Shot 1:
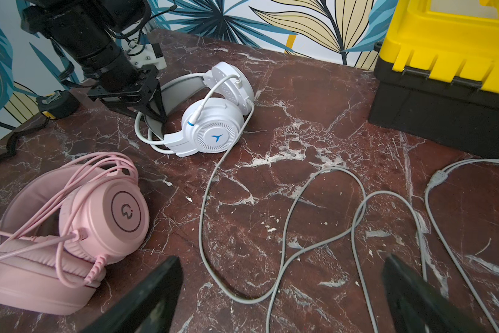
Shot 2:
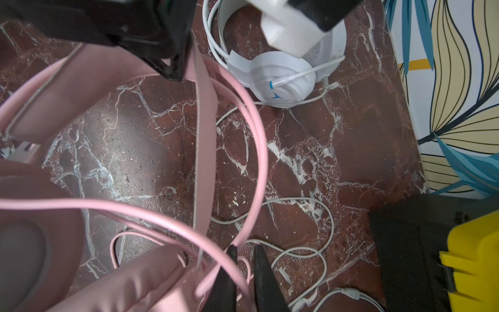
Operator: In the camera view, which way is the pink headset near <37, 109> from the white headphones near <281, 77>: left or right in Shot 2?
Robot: left
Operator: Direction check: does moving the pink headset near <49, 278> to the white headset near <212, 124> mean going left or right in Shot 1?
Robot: right
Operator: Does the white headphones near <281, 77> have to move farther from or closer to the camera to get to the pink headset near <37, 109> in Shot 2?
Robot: closer
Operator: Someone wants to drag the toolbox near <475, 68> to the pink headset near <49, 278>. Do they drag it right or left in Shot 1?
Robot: left
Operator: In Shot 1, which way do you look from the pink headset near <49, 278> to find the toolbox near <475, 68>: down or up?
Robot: up
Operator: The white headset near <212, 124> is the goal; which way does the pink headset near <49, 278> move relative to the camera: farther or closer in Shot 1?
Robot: farther
